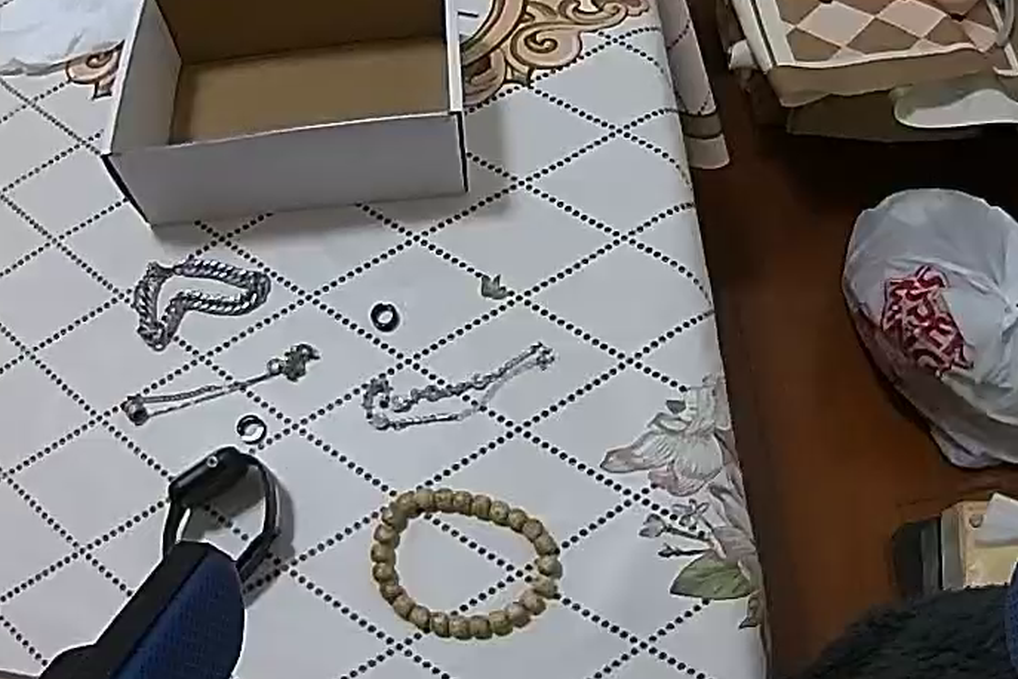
Which one would leave more free room on a small plate if set down on it, the jewelry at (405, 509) or the white plastic bag at (972, 320)?
Answer:
the jewelry
With a close-up lens at one fixed working distance, which of the white plastic bag at (972, 320) or the jewelry would take more scanning to image completely?
Answer:
the white plastic bag
